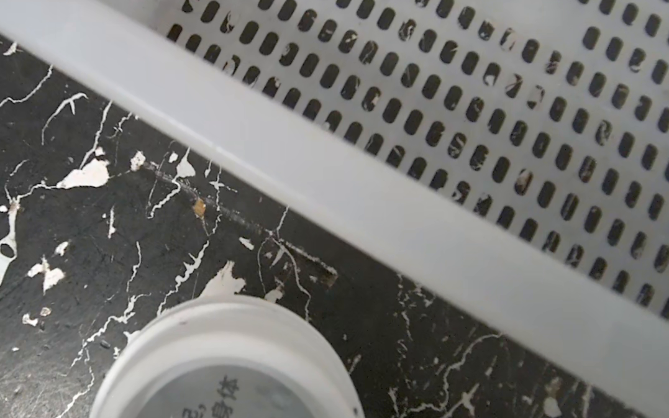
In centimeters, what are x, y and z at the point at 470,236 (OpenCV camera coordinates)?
(2.1, 0.4, 7.6)

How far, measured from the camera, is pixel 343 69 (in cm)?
18.2

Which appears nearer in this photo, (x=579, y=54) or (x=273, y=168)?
(x=273, y=168)

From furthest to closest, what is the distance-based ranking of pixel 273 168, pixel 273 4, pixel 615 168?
pixel 615 168
pixel 273 4
pixel 273 168

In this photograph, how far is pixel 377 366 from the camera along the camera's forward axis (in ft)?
0.574

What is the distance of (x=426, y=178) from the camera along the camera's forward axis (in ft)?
0.601

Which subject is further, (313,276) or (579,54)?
(579,54)

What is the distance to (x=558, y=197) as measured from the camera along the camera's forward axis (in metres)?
0.195

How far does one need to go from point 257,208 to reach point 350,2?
0.306 feet

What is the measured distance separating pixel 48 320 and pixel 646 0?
10.92 inches

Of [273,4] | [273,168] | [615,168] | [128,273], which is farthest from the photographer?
[615,168]

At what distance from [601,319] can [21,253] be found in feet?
0.602

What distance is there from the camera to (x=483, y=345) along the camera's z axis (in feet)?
0.609

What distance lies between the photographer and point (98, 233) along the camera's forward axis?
156mm

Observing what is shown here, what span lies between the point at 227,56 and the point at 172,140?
0.040 meters

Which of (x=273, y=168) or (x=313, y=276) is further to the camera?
(x=313, y=276)

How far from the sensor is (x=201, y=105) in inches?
2.68

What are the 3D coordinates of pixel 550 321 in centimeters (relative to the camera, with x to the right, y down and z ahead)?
(3.2, 1.7, 7.6)

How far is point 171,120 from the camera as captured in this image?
6.6cm

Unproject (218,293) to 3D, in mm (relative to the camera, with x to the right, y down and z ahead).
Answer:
(-48, 32, 164)

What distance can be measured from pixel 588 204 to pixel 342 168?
157mm

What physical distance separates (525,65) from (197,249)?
0.153 metres

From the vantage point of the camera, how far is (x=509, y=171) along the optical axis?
19.2 cm
